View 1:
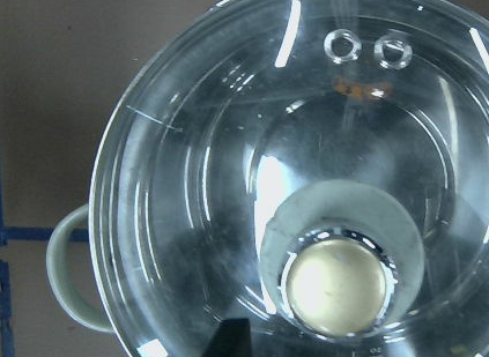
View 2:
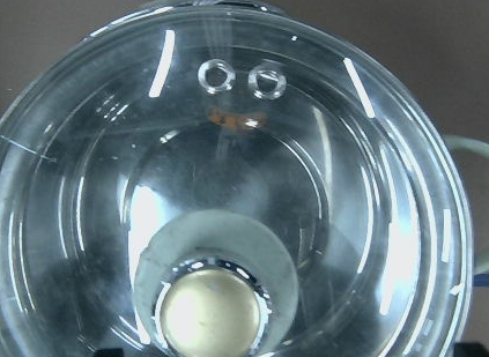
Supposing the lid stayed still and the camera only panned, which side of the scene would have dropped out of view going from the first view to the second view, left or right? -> left
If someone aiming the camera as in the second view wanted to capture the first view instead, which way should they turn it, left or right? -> left
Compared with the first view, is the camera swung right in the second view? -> yes
